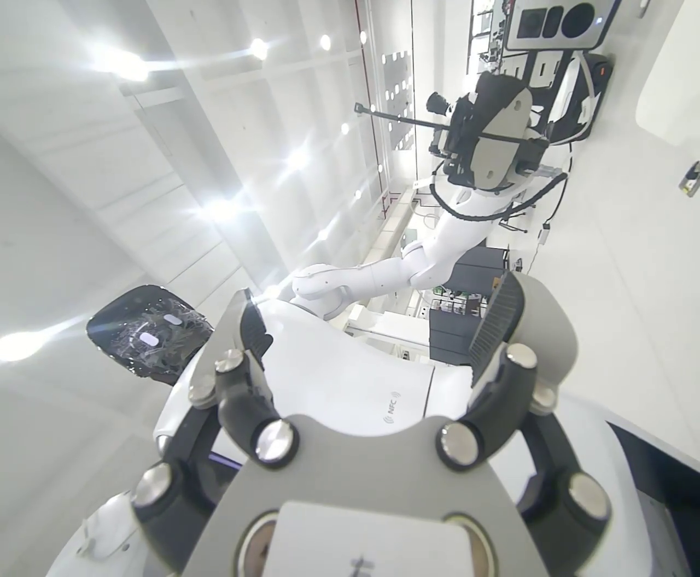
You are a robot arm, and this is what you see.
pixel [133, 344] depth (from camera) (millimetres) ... 479
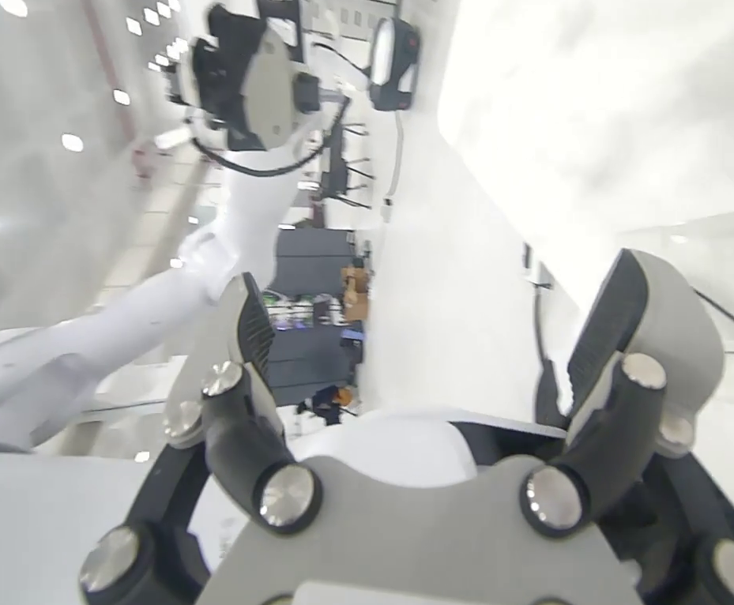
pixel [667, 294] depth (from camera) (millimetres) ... 70
